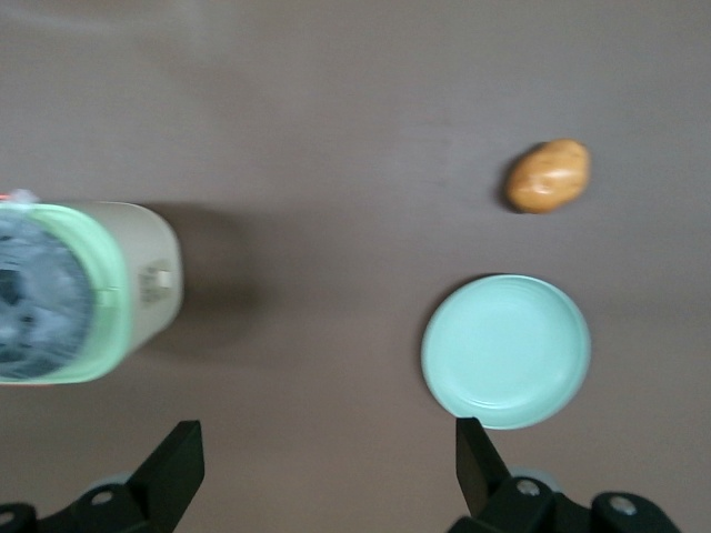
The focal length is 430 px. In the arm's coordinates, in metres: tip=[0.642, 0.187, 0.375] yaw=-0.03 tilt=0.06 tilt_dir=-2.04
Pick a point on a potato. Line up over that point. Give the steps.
Potato: at (551, 177)
Spot straight below the gripper: (361, 256)
Gap right in the picture ≈ 0.206 m
Gap up in the picture ≈ 0.090 m
Picture right, in the arm's axes = (cos(yaw), sin(yaw)) = (cos(-0.03), sin(-0.03)) = (1.000, -0.030)
Picture up, in the arm's axes = (-sin(yaw), cos(yaw)) = (0.030, 1.000)
Move = gap right · picture right + gap up · picture up = 0.206 · (1.000, -0.030) + 0.090 · (0.030, 1.000) = (0.209, 0.084) m
Goal = tip + move = (0.642, 0.187) + (0.209, 0.084) = (0.851, 0.271) m
Length of the move = √(0.209² + 0.084²) = 0.225 m
Lined up already (within 0.02 m)? 0.225 ≥ 0.02, so no
